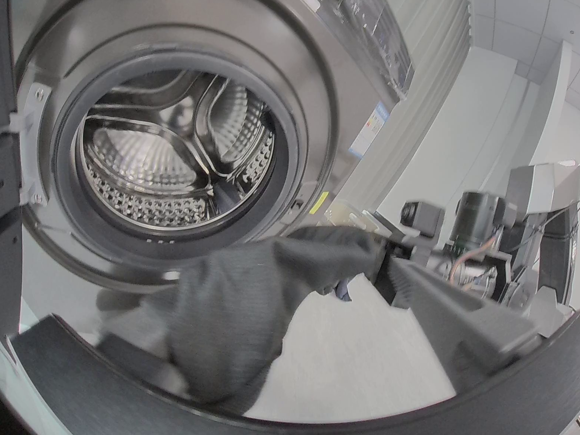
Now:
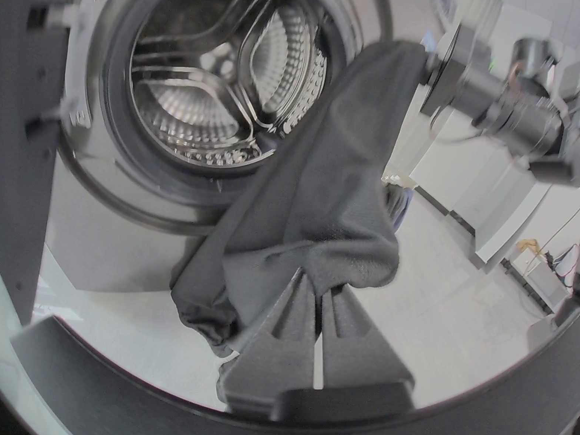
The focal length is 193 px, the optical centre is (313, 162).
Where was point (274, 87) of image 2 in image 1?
[232, 140]
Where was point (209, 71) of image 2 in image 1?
[166, 125]
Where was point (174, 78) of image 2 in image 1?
[131, 129]
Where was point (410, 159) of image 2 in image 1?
[376, 194]
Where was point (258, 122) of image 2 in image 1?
[216, 172]
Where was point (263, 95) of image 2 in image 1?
[221, 146]
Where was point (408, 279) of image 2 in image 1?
[369, 319]
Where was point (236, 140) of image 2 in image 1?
[194, 188]
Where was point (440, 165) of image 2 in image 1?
[405, 199]
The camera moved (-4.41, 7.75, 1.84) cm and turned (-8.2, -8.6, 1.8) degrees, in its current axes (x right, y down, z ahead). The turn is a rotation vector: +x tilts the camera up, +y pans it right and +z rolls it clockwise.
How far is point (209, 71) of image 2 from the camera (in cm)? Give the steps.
Match in image 1: (166, 125)
Lens distortion: too large to triangulate
Depth by eye ≈ 39.1 cm
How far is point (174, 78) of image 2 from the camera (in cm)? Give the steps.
Match in image 1: (131, 129)
Lens distortion: too large to triangulate
Depth by eye ≈ 35.9 cm
